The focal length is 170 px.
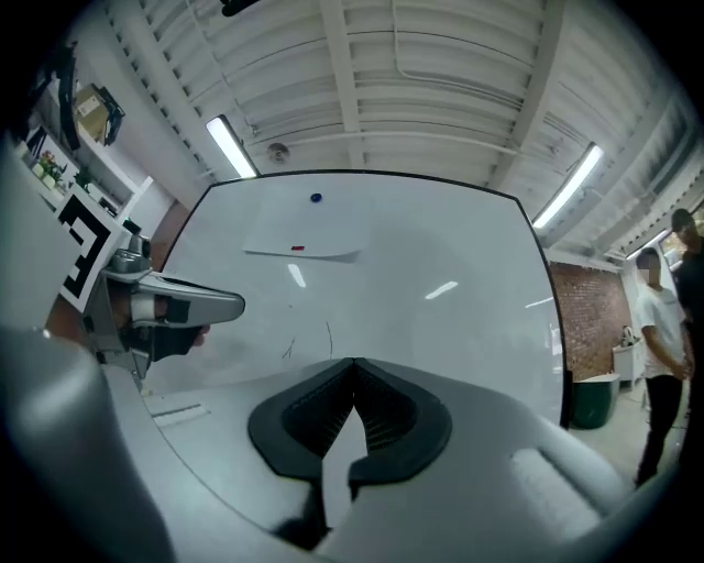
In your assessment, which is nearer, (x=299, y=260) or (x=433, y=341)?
(x=433, y=341)

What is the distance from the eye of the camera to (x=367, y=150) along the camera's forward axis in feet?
4.686

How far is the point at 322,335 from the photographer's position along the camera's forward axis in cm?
26.9

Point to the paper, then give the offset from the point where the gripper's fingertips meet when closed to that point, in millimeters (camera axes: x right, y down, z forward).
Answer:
(307, 244), offset (-87, -125, 243)

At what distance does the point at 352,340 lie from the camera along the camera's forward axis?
26.4 cm

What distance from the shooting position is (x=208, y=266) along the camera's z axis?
350mm

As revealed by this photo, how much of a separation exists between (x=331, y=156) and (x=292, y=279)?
1.796 m

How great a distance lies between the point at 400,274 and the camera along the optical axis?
30.9 cm

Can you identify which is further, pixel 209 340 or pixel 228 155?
pixel 228 155

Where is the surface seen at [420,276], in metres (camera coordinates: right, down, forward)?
(0.134, -0.002, 0.305)

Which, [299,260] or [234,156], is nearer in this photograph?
[299,260]

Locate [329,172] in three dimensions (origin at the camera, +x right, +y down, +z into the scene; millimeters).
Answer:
(-66, -326, 460)

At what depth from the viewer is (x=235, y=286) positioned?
1.047 feet

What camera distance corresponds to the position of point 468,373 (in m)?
0.227

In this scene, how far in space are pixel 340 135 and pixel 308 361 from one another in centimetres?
156.8

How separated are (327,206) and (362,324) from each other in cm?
29.6

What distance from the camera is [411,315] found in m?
0.276

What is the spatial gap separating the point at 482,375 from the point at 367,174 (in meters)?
0.558
